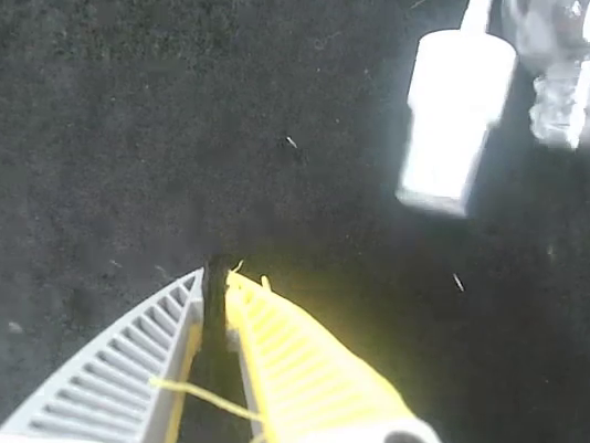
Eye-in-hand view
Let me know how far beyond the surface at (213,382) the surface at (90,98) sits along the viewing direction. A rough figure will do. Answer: about 22 millimeters
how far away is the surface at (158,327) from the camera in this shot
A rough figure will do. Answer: about 112 millimeters
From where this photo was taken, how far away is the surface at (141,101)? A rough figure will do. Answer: about 161 millimeters
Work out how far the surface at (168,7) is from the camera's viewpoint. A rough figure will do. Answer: about 166 millimeters
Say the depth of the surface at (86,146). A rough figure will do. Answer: about 158 millimeters
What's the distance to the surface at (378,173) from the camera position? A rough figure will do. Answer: about 157 millimeters
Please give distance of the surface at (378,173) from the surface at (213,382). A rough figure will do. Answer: about 79 millimeters
